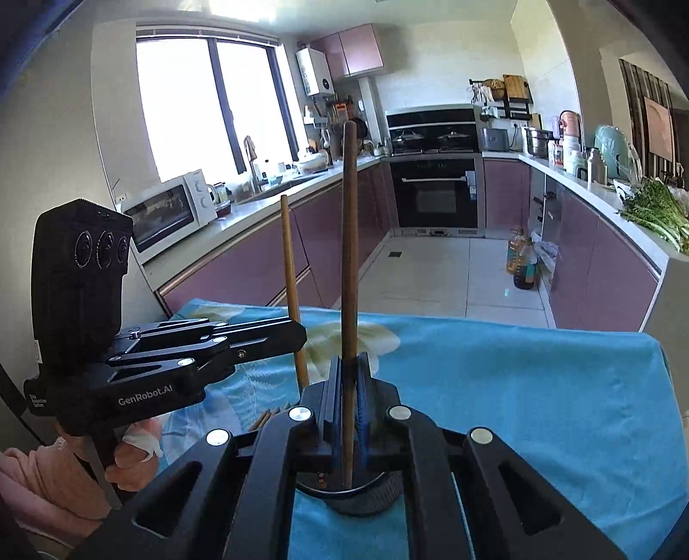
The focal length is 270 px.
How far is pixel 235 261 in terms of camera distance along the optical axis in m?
0.880

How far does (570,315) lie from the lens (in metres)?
0.835

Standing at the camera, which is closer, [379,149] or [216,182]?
[216,182]

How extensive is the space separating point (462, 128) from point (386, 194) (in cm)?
100.3

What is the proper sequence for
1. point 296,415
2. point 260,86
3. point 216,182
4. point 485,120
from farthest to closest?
point 485,120, point 260,86, point 216,182, point 296,415

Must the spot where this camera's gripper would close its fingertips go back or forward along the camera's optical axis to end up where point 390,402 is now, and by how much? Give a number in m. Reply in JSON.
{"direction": "back", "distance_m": 0.042}

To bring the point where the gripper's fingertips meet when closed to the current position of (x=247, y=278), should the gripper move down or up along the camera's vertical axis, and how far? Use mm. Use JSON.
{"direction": "up", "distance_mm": 111}

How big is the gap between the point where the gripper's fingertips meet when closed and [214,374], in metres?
0.065

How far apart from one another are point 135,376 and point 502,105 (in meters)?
2.903

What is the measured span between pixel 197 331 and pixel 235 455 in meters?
0.104

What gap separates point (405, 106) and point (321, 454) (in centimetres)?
293.1

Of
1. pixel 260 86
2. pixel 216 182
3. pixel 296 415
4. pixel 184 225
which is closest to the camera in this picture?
pixel 296 415

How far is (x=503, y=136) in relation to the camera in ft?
5.310

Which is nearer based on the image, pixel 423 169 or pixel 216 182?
pixel 216 182

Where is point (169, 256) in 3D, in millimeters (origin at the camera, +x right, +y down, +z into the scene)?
(-581, -137, 719)

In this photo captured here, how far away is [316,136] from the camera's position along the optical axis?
6.775ft

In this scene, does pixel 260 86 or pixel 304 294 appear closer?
pixel 304 294

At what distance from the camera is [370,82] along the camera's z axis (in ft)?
6.710

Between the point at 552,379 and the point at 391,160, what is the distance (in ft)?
7.417

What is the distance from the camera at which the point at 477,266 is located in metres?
1.776

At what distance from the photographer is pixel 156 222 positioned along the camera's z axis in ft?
2.463

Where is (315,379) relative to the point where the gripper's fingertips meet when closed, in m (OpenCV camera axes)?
(-0.039, 0.064, 0.187)

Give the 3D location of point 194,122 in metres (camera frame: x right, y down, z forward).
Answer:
(-0.956, -1.108, 1.183)

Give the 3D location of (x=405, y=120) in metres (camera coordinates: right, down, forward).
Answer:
(0.579, -1.745, 2.125)

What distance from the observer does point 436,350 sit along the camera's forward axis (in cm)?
30.2

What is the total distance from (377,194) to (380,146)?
0.621 meters

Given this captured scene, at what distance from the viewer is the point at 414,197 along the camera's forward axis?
2.190 metres
